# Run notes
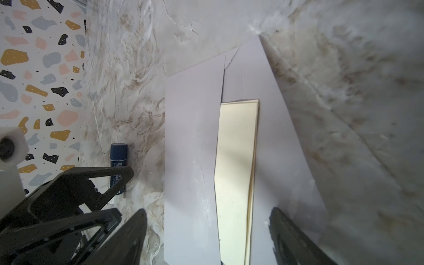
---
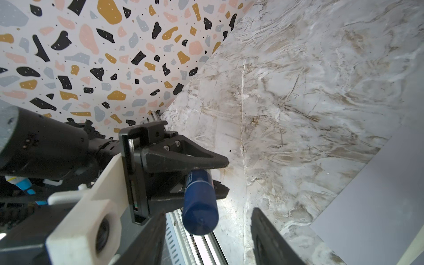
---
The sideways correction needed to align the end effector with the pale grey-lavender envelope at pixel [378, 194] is 27cm to the right.
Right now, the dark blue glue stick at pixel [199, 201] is 1cm from the gripper tips.
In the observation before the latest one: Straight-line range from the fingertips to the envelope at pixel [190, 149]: 8cm.
